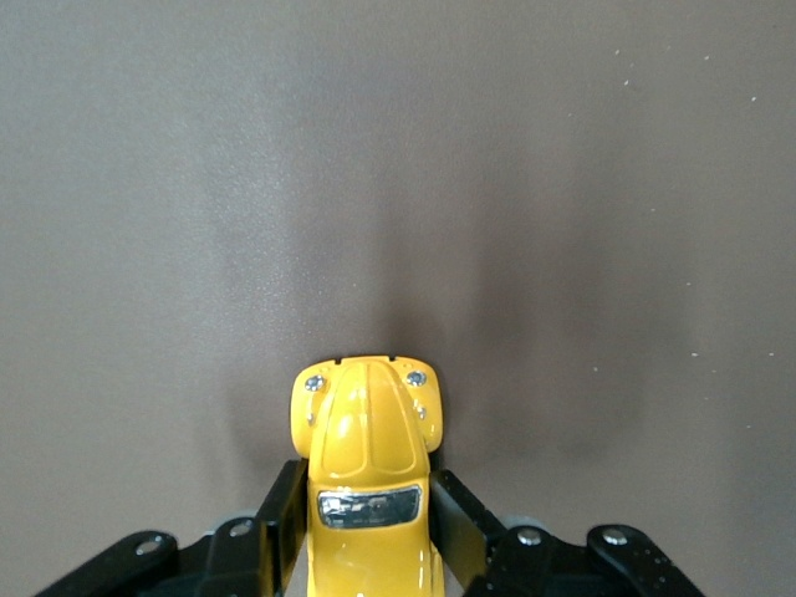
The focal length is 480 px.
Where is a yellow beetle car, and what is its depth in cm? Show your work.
Pixel: (366, 413)
Edge pixels: (309, 477), (428, 476)
Apparent size = sqrt((428 - 309)^2 + (477 - 476)^2) = 119 px
Physical size ≈ 3.4 cm
Distance = focal length * physical size / apparent size = 480 * 3.4 / 119 = 13.7 cm
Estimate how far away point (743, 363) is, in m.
0.170
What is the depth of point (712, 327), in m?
0.168
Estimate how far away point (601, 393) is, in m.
0.169
